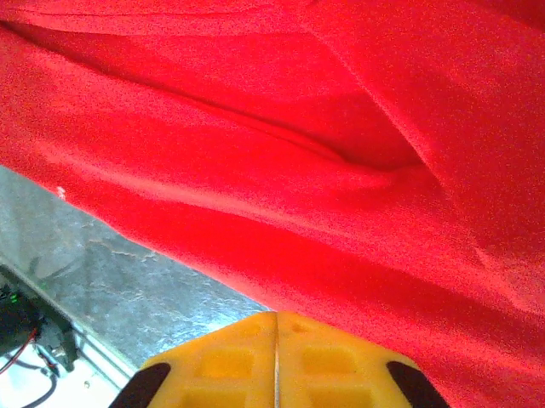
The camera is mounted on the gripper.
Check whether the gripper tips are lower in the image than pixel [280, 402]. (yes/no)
no
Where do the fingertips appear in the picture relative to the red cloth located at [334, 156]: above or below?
below
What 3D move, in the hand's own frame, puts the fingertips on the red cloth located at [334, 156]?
right: 0.020 metres, up: 0.035 metres and forward: 0.045 metres
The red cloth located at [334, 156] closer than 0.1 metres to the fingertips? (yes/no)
yes
